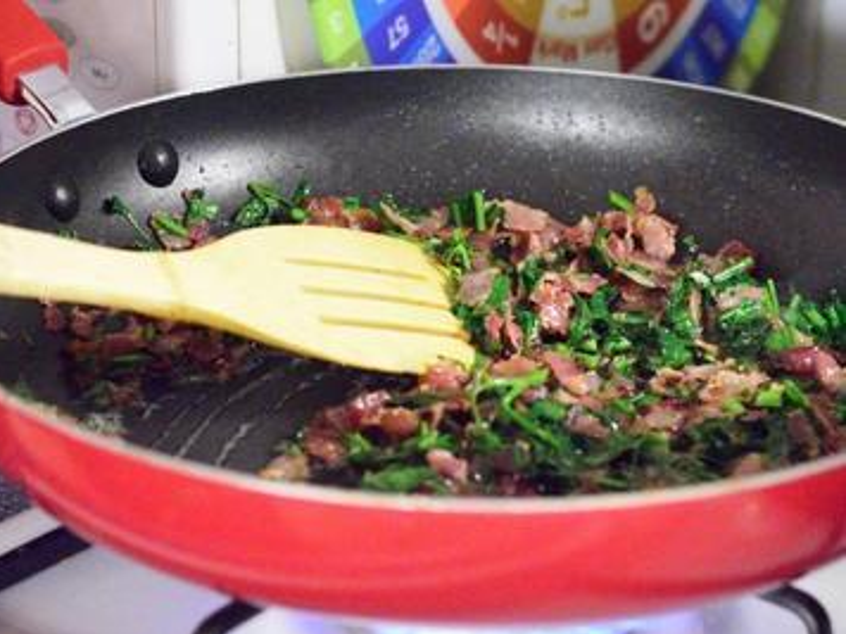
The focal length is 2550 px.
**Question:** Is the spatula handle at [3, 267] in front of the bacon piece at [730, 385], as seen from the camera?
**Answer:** yes

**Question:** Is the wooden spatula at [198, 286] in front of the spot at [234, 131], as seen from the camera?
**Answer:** yes

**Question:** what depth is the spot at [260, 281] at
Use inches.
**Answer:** 30.0 in

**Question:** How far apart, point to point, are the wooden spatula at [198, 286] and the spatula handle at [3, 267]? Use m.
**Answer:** 0.079 m

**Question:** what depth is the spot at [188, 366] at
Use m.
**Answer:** 0.824 m

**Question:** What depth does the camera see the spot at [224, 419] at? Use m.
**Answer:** 0.804 m

